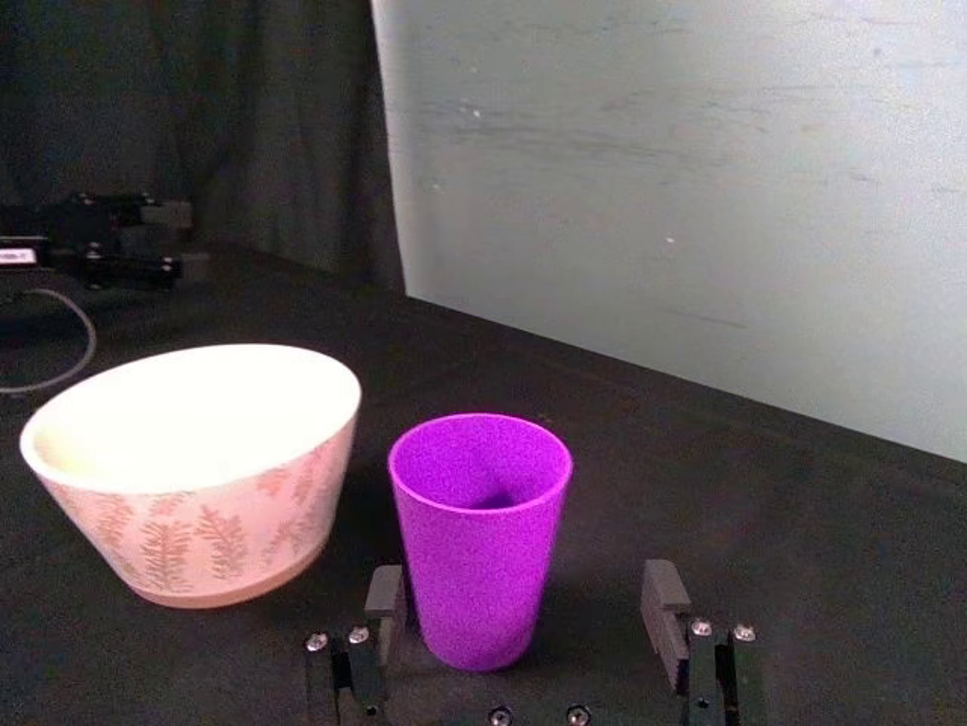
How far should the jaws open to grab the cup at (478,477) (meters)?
0.054 metres
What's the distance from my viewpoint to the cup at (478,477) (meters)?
0.249 metres
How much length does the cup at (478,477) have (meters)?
0.098 metres
